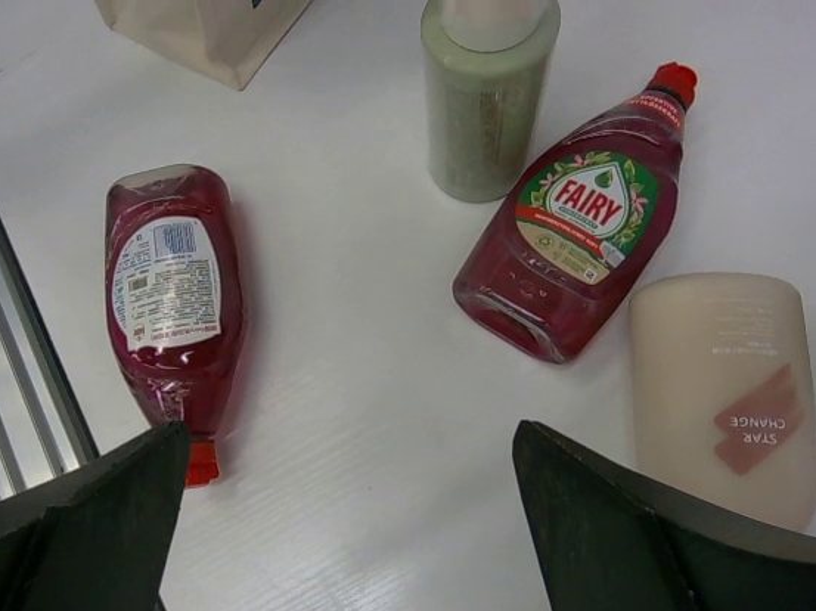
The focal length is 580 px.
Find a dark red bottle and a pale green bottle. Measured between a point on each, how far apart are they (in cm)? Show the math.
Dark red bottle: pixel (564, 250), depth ≈ 32.2 cm
Pale green bottle: pixel (489, 47), depth ≈ 27.3 cm
Gap in the image plane ≈ 10.2 cm
Depth gap = 32.2 - 27.3 = 4.9 cm
Distance = √(gap in the image plane² + depth gap²) = √(10.2² + 4.9²) = 11.3 cm
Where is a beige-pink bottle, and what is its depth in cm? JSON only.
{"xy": [722, 377], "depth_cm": 28.1}
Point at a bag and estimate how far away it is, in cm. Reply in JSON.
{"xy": [220, 37], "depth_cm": 42.0}
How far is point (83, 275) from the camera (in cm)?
42.2
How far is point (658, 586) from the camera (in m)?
0.081
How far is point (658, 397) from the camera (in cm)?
29.7
